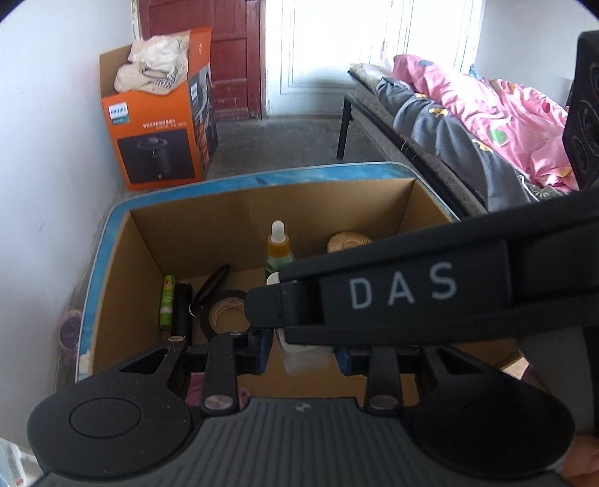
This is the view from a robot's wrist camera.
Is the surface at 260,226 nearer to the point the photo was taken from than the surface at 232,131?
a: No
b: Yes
b
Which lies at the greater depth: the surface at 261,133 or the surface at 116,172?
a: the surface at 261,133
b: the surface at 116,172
a
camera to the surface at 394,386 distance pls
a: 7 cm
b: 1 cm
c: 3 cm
a
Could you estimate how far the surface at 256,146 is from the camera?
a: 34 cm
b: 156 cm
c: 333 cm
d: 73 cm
b
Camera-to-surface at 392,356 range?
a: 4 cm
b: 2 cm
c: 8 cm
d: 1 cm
c
